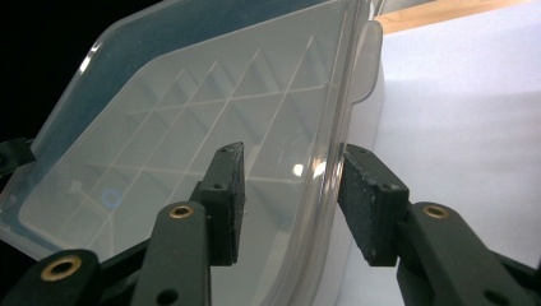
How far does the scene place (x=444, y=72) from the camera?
228 mm

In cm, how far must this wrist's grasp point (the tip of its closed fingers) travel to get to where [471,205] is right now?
11.9

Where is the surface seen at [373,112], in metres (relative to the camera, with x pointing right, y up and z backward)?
(0.079, 0.031, -0.213)

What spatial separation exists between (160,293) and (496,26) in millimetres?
308

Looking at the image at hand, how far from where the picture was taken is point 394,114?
22.6cm

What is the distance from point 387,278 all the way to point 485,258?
117 mm

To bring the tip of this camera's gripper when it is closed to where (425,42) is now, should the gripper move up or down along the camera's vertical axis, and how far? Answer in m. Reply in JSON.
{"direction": "up", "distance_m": 0.111}

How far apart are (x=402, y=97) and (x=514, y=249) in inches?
5.32

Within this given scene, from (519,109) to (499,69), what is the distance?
0.140 feet

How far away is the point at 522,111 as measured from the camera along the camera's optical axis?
0.18m

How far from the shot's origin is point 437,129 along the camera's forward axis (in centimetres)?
19.9

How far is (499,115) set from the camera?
0.601ft

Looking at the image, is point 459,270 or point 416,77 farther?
point 416,77

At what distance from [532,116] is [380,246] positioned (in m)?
0.17

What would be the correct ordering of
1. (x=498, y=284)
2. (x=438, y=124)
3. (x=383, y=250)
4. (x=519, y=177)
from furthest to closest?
(x=438, y=124), (x=519, y=177), (x=383, y=250), (x=498, y=284)

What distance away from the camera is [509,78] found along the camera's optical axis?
19.6 centimetres

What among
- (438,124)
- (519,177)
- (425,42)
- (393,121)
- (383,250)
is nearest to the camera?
(383,250)

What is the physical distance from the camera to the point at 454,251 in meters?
0.06

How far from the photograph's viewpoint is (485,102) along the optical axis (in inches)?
7.63

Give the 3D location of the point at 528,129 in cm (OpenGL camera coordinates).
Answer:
(15.9, 1.4, -16.9)

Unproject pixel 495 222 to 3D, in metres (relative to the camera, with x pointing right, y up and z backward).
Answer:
(0.122, -0.038, -0.148)

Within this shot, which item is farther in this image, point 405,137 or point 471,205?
point 405,137

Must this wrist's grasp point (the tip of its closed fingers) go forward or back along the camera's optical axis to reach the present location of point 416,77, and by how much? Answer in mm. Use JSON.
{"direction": "forward", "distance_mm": 127}

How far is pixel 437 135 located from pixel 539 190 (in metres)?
0.06

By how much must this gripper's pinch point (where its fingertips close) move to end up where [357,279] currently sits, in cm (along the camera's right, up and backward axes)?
(4.3, -6.9, -5.1)

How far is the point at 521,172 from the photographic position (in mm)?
157

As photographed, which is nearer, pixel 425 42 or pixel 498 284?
pixel 498 284
